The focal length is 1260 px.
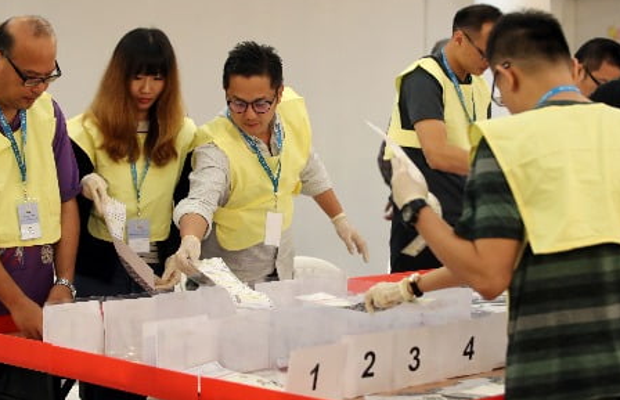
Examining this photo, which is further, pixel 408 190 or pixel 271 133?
pixel 271 133

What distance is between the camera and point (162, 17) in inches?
263

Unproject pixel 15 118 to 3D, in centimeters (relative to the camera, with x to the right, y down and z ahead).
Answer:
(-73, -20, 316)

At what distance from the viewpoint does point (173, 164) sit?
3480 millimetres

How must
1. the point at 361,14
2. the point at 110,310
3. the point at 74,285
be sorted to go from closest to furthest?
the point at 110,310, the point at 74,285, the point at 361,14

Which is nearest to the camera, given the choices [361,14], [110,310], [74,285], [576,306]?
[576,306]

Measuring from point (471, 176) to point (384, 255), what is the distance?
511cm

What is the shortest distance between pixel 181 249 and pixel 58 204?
347mm

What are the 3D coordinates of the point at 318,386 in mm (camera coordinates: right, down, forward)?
(16, 340, 2300)

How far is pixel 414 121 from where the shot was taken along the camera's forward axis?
372 cm

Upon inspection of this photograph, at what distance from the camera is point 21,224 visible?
10.2 ft

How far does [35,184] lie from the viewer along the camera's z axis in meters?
3.14

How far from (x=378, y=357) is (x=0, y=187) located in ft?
3.70

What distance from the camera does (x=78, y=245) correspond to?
3.41 metres

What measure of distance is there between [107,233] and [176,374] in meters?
1.04

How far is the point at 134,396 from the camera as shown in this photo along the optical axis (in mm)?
3025

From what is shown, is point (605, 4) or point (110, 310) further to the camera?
point (605, 4)

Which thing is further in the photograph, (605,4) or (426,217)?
(605,4)

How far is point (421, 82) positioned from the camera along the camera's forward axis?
12.2 feet

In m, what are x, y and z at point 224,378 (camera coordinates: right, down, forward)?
(-0.17, 0.36, 2.54)

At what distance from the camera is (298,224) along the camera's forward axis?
696 centimetres

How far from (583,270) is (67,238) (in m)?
1.60

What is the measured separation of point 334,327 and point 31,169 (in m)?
0.93
